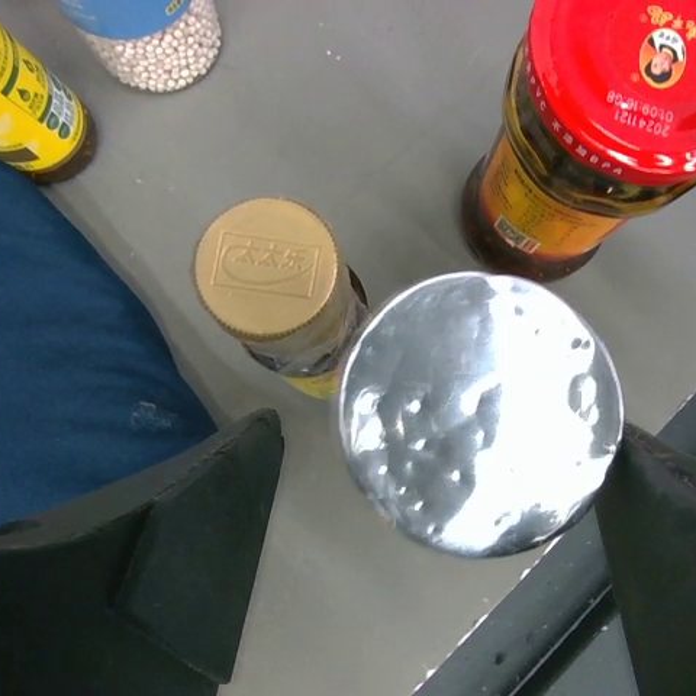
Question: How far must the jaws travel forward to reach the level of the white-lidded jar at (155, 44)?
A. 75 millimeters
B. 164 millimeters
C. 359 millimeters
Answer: B

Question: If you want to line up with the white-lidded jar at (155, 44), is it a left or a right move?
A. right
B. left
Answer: B

